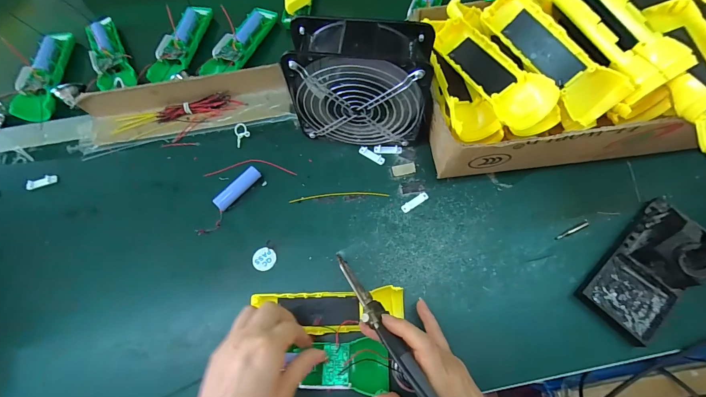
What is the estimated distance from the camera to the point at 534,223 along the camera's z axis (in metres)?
0.389

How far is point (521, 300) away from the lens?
1.162ft

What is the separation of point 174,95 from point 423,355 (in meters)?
0.460

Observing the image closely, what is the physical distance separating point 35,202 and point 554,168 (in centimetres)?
69.0

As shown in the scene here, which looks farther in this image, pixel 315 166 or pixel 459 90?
pixel 315 166

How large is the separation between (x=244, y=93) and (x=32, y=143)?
319mm

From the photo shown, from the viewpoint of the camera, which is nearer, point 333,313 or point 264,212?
point 333,313

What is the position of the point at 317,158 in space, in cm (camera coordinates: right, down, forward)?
(-4.8, -5.5, 43.4)

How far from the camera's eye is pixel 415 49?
1.074 ft

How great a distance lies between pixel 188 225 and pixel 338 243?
0.618 feet

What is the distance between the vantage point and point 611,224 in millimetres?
379

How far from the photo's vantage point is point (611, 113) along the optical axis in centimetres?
33.8

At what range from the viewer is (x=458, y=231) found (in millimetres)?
387

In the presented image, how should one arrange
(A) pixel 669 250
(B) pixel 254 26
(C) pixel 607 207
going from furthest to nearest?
(B) pixel 254 26 → (C) pixel 607 207 → (A) pixel 669 250

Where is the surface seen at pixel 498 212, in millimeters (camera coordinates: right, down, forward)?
(181, 17, 394)

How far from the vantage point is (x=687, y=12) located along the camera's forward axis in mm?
314

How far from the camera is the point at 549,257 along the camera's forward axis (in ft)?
1.214

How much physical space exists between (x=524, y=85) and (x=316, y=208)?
26.5cm

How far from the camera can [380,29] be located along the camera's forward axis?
32.0 cm

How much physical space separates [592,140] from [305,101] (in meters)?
0.325

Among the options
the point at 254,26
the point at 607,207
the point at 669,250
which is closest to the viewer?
the point at 669,250

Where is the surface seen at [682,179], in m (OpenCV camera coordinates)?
(0.416, -0.024, 0.398)

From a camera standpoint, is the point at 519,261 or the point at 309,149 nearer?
the point at 519,261
